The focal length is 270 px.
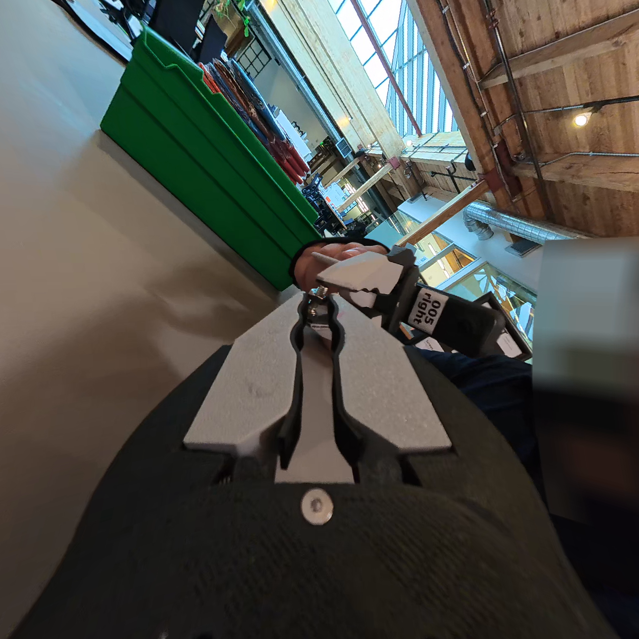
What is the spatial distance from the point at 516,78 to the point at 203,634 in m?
4.789

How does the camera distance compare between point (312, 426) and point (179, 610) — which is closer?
point (179, 610)

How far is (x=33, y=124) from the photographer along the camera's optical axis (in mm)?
204

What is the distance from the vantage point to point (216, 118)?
0.271 meters

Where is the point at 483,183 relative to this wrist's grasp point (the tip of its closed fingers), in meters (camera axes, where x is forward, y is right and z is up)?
(3.870, 2.465, 2.020)

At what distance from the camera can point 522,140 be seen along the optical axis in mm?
3558

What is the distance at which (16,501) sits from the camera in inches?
3.61

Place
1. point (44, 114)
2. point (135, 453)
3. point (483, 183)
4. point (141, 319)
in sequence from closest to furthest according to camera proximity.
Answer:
point (135, 453)
point (141, 319)
point (44, 114)
point (483, 183)

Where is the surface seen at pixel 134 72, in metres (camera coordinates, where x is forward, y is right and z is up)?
(0.248, -0.171, 0.229)

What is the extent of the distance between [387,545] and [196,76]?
553 mm

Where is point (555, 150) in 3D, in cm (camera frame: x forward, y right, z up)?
(330.6, 290.8, 208.3)

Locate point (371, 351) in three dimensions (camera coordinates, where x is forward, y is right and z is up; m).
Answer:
(0.092, 0.018, -0.011)

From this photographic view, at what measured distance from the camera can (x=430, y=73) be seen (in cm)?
462.5

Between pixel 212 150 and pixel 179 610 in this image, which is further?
pixel 212 150

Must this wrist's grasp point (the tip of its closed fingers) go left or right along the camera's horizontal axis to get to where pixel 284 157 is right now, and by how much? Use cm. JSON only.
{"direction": "left", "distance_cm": 21.9}

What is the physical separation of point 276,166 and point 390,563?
540 mm

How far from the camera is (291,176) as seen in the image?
1.812 metres

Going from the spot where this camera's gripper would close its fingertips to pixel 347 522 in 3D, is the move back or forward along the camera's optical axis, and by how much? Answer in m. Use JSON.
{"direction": "back", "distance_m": 0.105}

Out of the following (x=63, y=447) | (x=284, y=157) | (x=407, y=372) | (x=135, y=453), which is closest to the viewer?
(x=135, y=453)

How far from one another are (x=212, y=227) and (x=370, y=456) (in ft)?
1.136

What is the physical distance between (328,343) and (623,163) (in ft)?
13.073

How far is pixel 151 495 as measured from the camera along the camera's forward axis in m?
0.055

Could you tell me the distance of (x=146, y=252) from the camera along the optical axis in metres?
0.220

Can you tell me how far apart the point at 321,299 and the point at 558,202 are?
496.6cm

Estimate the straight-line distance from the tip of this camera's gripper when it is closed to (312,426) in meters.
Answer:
0.165

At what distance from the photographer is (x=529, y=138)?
10.418 feet
